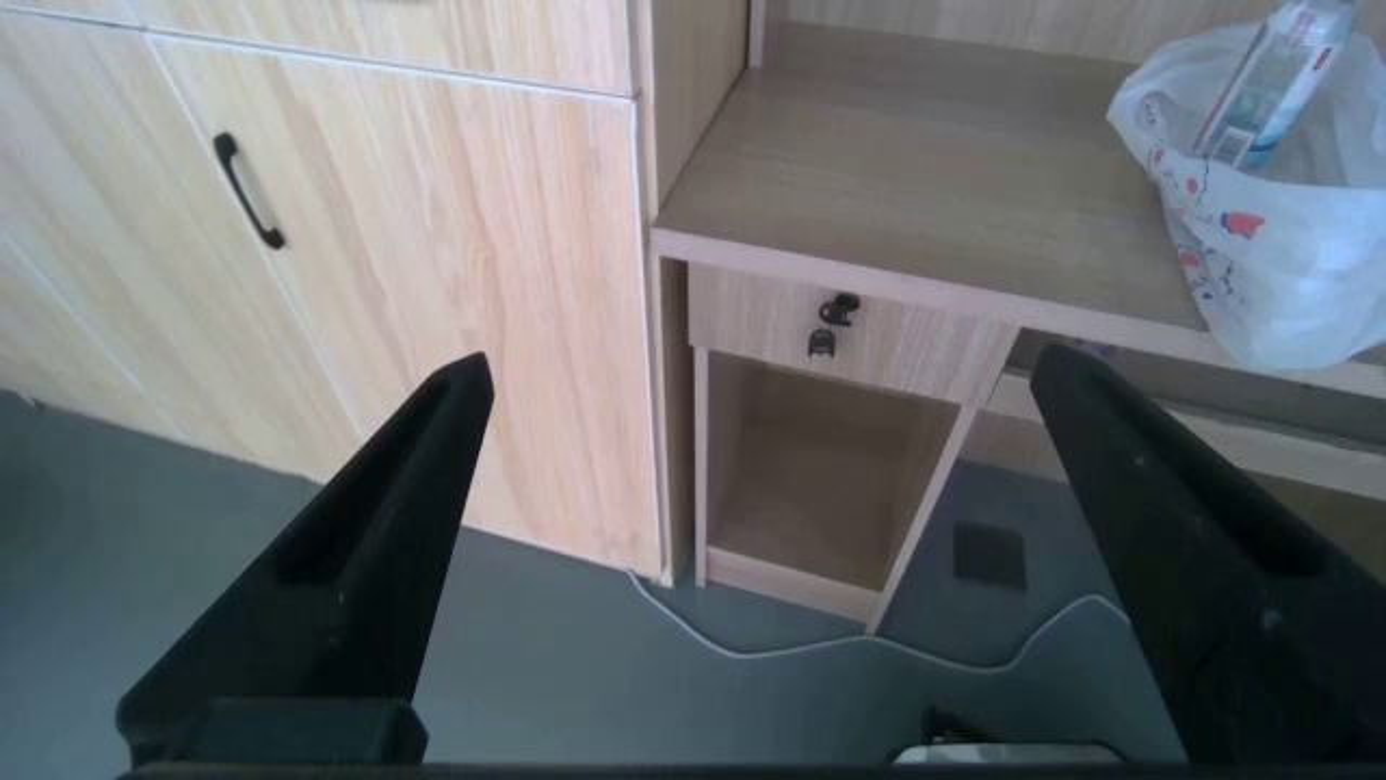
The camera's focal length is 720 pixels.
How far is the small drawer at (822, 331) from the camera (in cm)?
59.1
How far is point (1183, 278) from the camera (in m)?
0.525
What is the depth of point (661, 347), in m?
0.663
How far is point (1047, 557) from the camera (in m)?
1.033
